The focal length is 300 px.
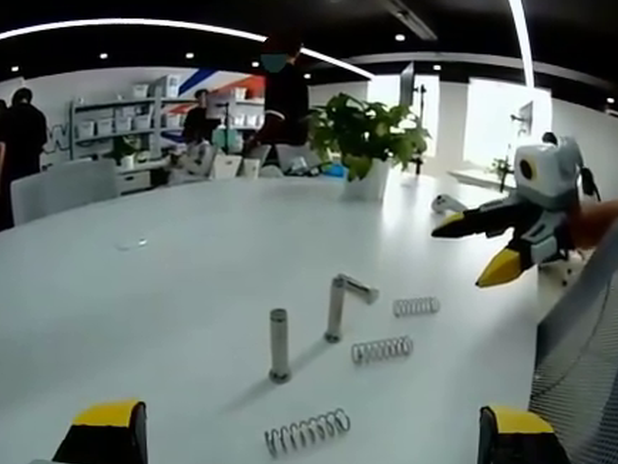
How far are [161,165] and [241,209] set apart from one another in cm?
248.3

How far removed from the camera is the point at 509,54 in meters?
3.075

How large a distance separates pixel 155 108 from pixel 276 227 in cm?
462.5

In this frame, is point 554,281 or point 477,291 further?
point 554,281

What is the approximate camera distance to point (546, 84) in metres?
3.133

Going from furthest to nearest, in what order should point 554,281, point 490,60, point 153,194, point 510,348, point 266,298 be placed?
point 490,60, point 554,281, point 153,194, point 266,298, point 510,348

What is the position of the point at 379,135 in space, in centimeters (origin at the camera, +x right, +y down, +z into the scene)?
(19.3, -27.3, 80.1)

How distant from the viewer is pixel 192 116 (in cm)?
312.2

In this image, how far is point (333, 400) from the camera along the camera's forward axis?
0.610 ft

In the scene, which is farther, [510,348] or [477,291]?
[477,291]

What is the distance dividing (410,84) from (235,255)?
2.350m

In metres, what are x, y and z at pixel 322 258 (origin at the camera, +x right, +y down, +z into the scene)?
(0.020, 0.039, 0.441)

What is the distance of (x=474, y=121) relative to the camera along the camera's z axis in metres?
4.053

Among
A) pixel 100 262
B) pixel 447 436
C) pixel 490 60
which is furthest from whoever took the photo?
pixel 490 60

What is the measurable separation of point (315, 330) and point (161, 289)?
0.645 ft

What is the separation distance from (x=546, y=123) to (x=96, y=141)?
6.704 metres

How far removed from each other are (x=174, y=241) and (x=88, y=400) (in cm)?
37.2

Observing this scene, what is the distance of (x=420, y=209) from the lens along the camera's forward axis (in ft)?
2.763

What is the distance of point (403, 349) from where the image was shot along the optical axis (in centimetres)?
24.2

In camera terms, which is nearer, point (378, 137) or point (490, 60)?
point (378, 137)

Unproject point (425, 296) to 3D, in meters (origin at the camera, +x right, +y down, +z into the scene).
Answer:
(0.140, 0.076, 0.339)

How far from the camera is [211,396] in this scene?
0.598 feet

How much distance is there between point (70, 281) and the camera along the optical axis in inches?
13.05
